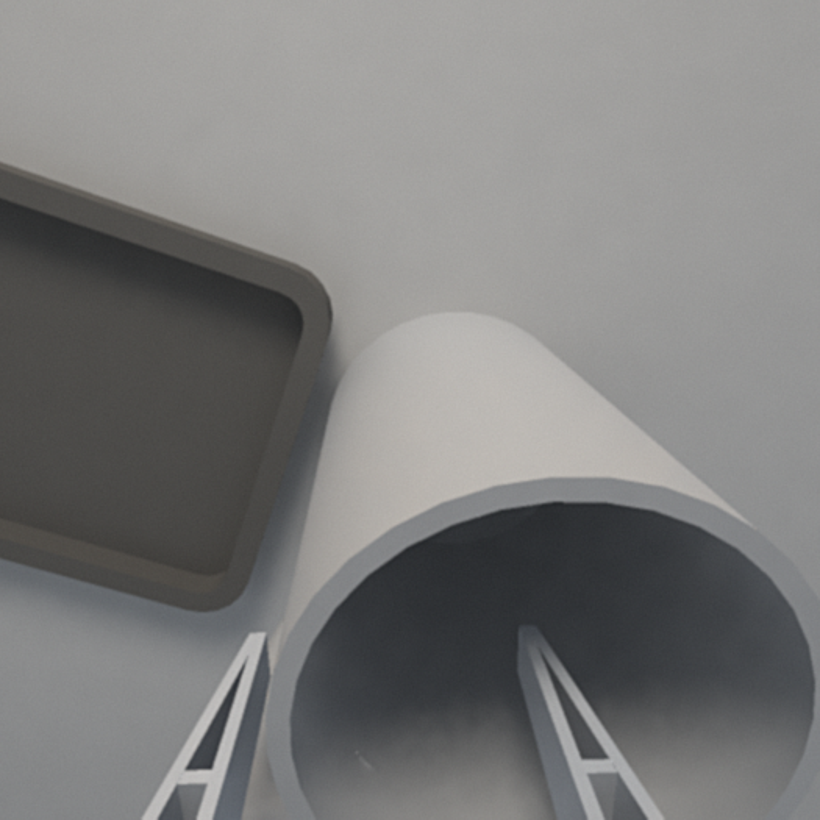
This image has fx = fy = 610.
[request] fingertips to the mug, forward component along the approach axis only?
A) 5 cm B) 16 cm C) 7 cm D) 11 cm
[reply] A
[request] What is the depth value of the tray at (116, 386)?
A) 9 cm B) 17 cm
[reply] B
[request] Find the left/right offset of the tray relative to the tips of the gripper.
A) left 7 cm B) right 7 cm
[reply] A
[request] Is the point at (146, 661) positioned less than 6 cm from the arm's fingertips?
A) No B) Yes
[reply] A
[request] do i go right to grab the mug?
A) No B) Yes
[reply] B
